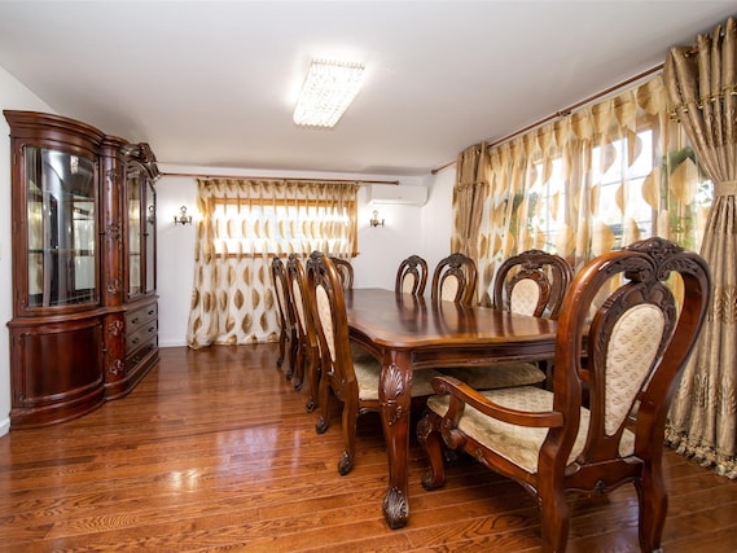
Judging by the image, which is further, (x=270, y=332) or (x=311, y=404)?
(x=270, y=332)

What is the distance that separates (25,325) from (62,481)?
109 centimetres

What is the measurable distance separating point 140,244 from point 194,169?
1651 mm

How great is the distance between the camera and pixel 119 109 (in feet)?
9.80

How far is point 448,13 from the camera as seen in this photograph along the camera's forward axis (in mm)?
1789

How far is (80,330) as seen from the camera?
2.61 metres

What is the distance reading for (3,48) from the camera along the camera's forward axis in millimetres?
2122

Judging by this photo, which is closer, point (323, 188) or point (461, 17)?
point (461, 17)

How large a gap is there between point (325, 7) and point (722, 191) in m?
2.18

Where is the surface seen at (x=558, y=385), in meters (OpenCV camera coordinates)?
(0.52, 0.30, 1.00)

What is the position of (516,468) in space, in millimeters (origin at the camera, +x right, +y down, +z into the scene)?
(476, 617, 1185)

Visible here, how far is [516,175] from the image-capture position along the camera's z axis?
3.55 m

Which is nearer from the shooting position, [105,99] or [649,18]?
[649,18]

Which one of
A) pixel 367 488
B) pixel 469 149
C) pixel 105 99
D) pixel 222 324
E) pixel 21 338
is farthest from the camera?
pixel 222 324

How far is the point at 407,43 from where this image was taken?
2.04 m

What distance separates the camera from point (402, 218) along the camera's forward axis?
546cm

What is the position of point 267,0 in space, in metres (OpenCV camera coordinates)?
(-0.46, -1.26, 1.71)

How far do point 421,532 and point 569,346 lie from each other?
1013 mm

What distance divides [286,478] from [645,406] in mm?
1551

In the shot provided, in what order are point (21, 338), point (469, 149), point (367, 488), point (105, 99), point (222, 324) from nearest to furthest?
point (367, 488) → point (21, 338) → point (105, 99) → point (469, 149) → point (222, 324)

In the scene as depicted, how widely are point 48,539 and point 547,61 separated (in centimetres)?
336

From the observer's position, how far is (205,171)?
15.7 ft

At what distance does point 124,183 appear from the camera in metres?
3.01
